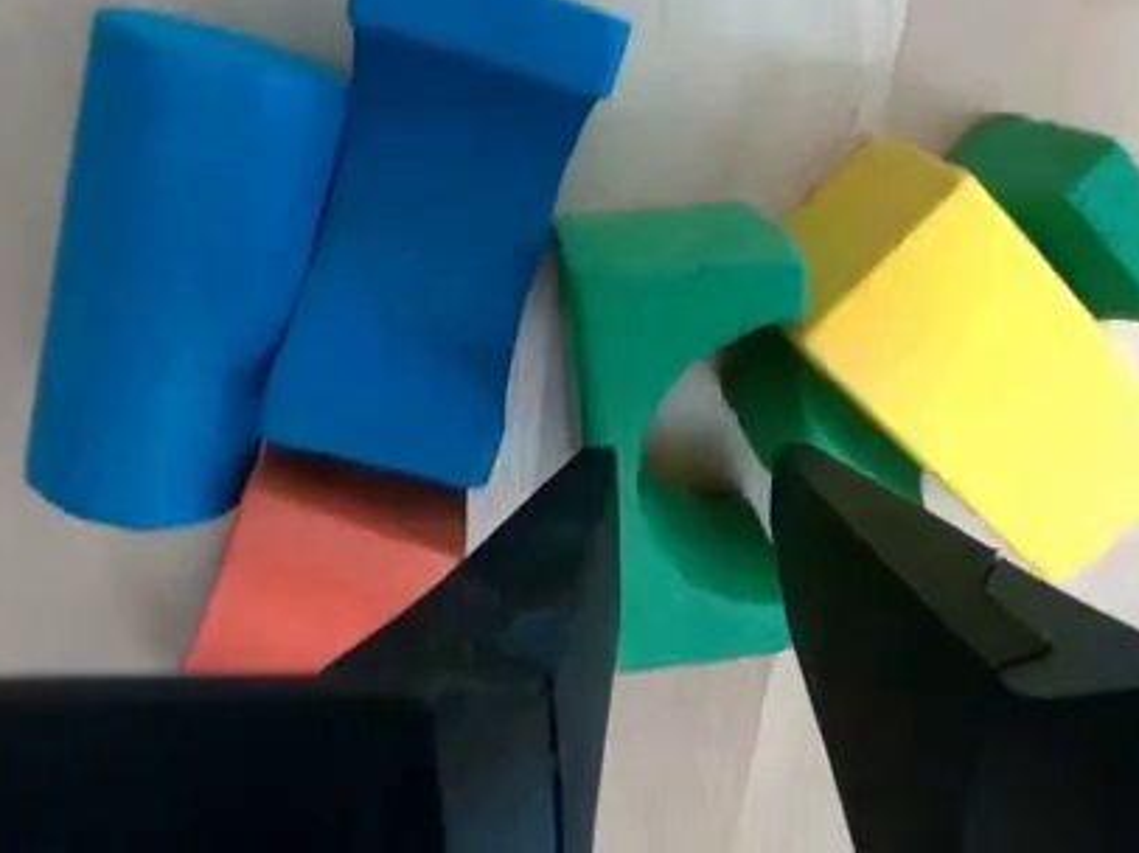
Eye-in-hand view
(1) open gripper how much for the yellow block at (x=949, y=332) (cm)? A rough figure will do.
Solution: 3
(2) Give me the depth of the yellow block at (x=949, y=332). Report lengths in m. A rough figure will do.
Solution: 0.12
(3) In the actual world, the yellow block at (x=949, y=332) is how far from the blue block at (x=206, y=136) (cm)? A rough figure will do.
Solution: 9
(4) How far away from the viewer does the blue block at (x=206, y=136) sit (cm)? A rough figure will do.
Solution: 10
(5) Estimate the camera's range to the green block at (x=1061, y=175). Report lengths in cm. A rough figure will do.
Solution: 11
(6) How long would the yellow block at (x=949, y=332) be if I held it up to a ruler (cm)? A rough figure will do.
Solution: 7
